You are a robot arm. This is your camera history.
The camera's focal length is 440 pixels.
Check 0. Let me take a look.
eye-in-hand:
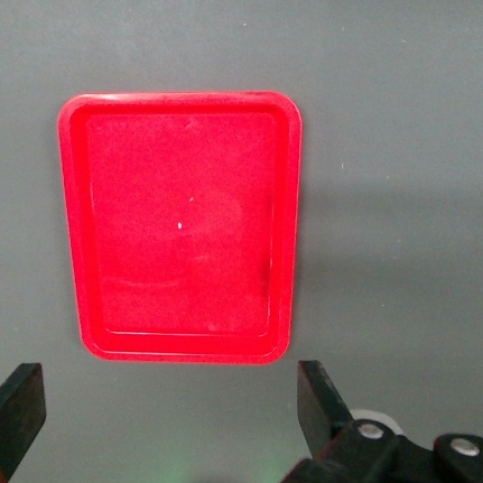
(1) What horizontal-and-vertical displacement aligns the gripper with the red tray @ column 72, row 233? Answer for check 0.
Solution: Move the gripper 5.6 inches left and 0.8 inches up.
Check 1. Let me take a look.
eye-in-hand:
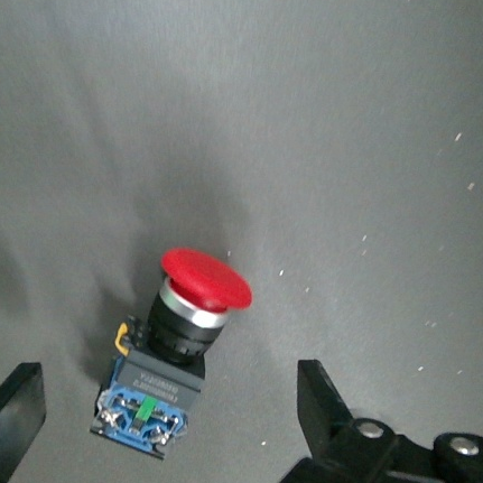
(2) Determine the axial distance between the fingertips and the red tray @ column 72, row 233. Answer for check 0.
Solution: Around 14.1 inches to go.
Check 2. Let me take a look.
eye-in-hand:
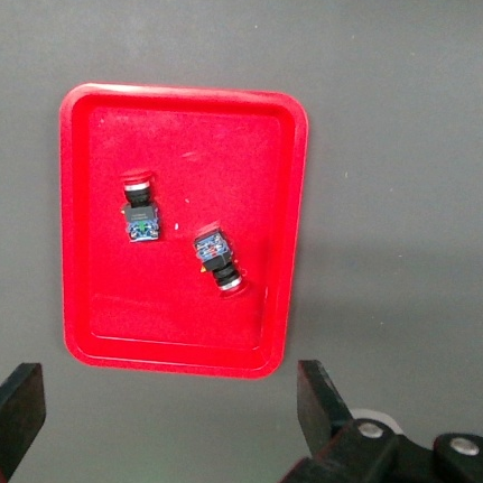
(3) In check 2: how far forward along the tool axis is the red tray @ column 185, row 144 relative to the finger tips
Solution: Still 13.4 inches.
